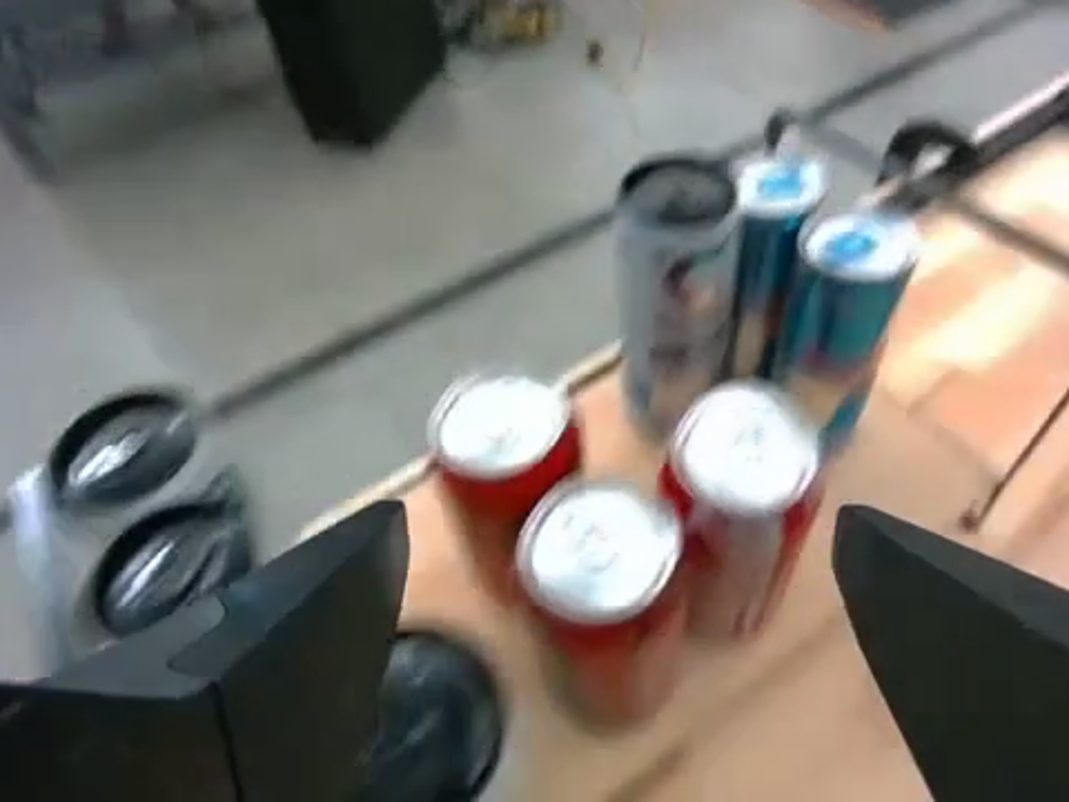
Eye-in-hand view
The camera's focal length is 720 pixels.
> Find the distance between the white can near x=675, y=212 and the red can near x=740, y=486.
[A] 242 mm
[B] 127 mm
B
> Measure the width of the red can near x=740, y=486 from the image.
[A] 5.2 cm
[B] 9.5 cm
A
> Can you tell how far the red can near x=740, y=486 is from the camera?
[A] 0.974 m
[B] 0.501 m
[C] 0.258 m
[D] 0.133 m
C
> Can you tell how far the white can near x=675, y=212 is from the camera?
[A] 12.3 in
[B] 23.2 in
A
